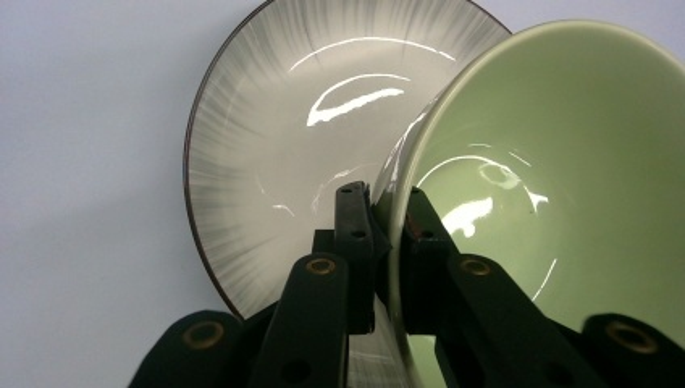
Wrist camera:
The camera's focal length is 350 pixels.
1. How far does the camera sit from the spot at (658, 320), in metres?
Around 0.16 m
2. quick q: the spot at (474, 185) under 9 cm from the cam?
No
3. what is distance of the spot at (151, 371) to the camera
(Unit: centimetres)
Around 5 cm
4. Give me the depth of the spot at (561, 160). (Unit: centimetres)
Around 18 cm
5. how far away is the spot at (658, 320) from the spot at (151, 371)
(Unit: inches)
Around 8 in
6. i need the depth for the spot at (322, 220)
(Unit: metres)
Around 0.21 m
